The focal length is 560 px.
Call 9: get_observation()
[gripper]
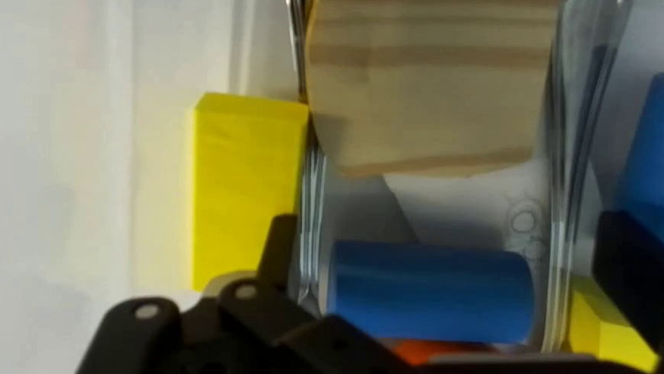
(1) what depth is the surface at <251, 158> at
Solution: 6.0 inches
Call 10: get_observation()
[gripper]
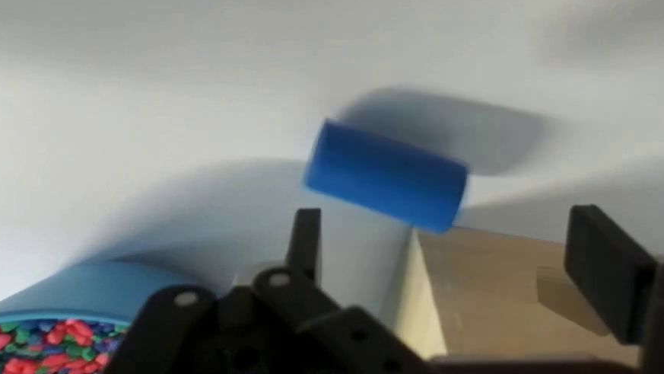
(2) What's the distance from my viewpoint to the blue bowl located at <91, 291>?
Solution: 8.9 inches
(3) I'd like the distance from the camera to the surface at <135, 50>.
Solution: 8.6 inches
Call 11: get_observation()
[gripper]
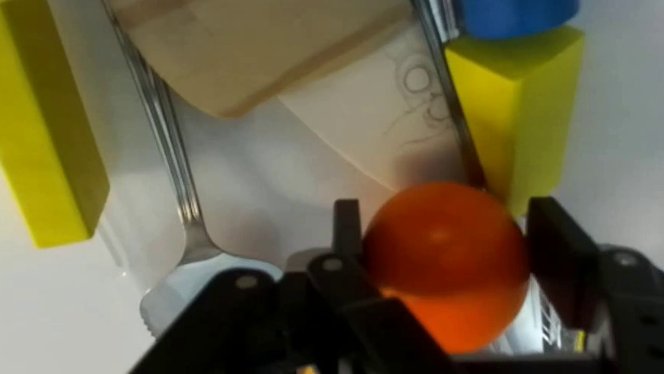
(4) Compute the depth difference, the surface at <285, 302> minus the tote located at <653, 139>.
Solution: -3.5 inches
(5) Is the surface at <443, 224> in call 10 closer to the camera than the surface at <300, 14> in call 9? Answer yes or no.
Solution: no
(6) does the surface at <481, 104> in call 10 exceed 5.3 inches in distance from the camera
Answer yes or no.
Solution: yes
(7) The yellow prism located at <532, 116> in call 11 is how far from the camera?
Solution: 6.4 inches
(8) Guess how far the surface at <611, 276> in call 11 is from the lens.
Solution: 4.6 inches
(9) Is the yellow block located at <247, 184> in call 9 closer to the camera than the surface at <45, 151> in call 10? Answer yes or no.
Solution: yes
